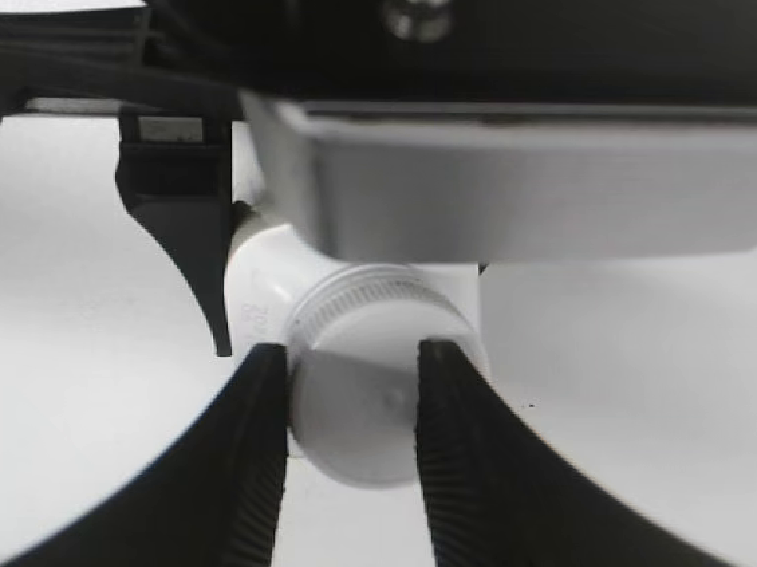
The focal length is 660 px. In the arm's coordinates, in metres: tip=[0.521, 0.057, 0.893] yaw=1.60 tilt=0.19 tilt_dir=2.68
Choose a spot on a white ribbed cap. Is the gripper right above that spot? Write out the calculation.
White ribbed cap: at (357, 331)
Spot straight below the gripper: (351, 375)
Error right in the image ≈ 0.001 m
Error up in the image ≈ 0.009 m
Image right, in the arm's axes = (cos(yaw), sin(yaw)) = (cos(1.60), sin(1.60)) = (-0.029, 1.000)
Image up, in the arm's axes = (-sin(yaw), cos(yaw)) = (-1.000, -0.029)
Move = error right · image right + error up · image up = 0.001 · (-0.029, 1.000) + 0.009 · (-1.000, -0.029) = (-0.009, 0.001) m
Goal = tip + move = (0.521, 0.057) + (-0.009, 0.001) = (0.512, 0.058) m
Distance to move = √((-0.009)² + 0.001²) = 0.009 m
Lined up (within 0.02 m)? 0.009 < 0.02, so yes
